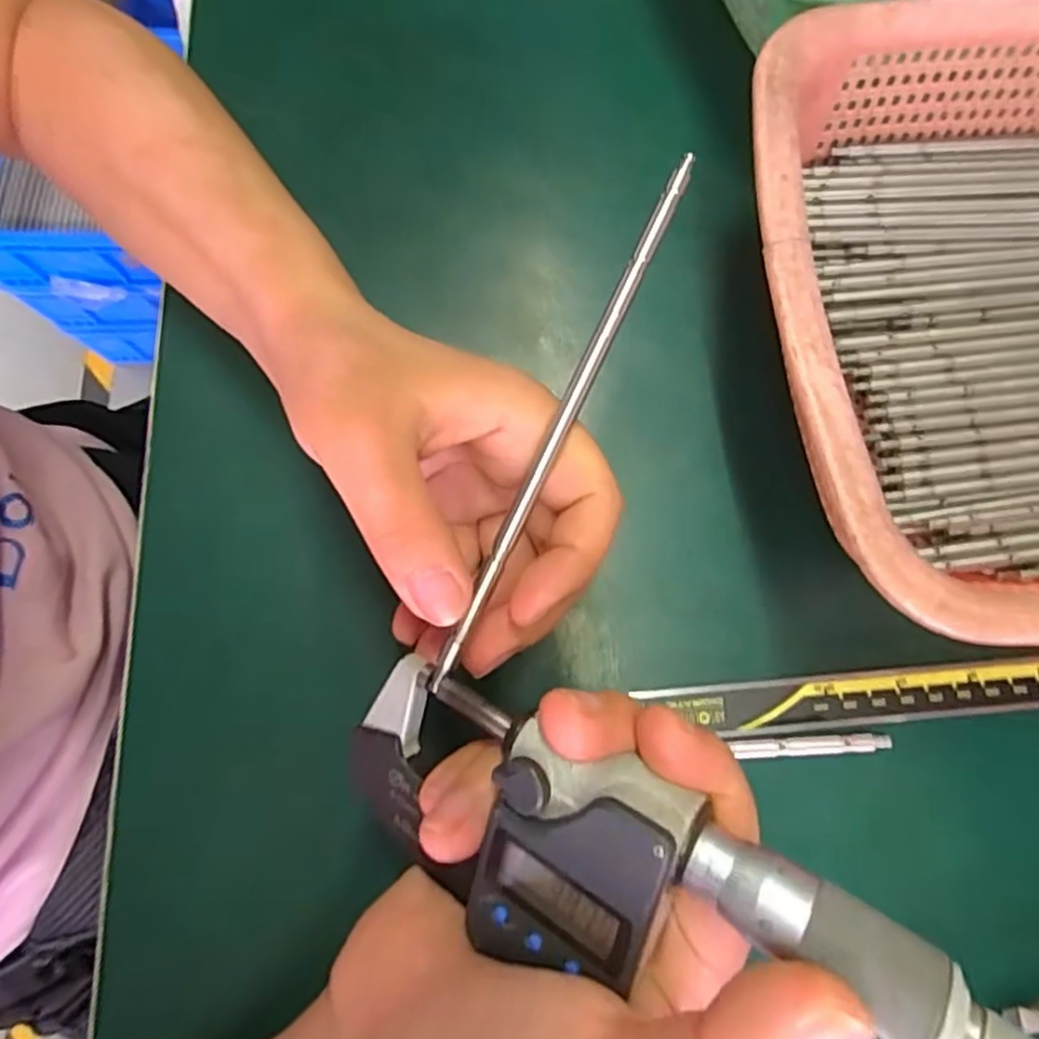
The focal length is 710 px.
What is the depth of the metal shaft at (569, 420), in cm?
19.6
